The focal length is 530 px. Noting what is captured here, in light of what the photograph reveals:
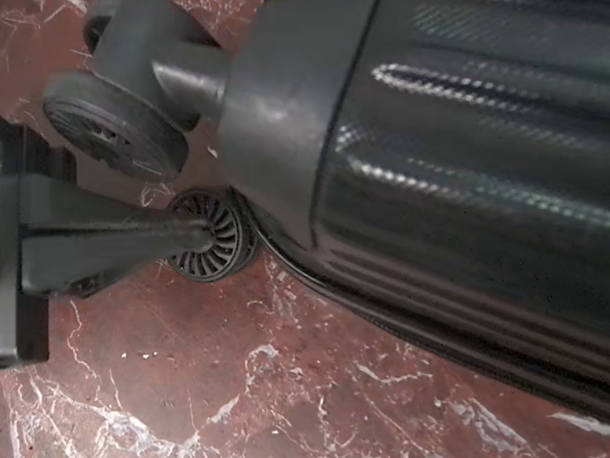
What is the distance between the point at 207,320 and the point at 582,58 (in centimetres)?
25.4

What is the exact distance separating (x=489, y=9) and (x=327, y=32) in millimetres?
31

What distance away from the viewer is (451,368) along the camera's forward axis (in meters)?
0.315

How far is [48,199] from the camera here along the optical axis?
0.196 metres

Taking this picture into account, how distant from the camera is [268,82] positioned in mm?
126

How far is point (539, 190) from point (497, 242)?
0.012 m

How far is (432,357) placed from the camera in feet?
1.038

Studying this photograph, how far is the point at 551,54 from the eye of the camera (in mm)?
118

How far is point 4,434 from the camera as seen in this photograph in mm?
320

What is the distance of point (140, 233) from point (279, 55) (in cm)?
11.1

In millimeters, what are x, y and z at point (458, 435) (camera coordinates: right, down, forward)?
(73, 100, 307)

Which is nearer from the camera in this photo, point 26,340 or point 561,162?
point 561,162

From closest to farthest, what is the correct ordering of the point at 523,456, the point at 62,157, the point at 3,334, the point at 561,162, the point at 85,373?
the point at 561,162 → the point at 3,334 → the point at 62,157 → the point at 523,456 → the point at 85,373

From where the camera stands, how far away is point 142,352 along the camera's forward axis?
326 mm

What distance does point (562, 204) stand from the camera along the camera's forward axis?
115 mm

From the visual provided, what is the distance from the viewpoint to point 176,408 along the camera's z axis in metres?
0.318

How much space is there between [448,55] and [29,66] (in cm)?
37.1

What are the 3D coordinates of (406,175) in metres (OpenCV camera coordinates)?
(0.019, -0.010, 0.119)

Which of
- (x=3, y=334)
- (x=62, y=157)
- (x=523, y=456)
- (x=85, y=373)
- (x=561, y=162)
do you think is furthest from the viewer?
(x=85, y=373)

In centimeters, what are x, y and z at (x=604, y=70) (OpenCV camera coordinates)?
(5.2, -2.8, 11.6)

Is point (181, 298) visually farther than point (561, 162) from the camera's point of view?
Yes
